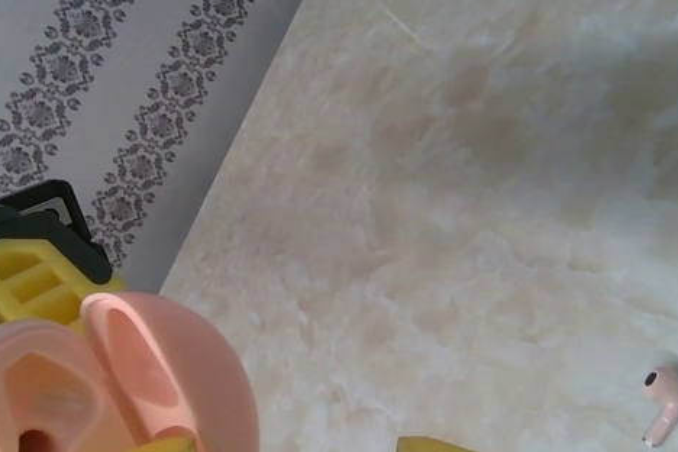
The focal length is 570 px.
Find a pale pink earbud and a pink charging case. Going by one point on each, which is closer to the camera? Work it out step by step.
Pale pink earbud: pixel (662, 384), depth ≈ 23.2 cm
Pink charging case: pixel (51, 402), depth ≈ 9.9 cm
Comparison: 9.9 < 23.2
Answer: pink charging case
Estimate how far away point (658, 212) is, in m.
0.27
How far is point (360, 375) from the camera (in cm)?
38.3
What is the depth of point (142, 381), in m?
0.10
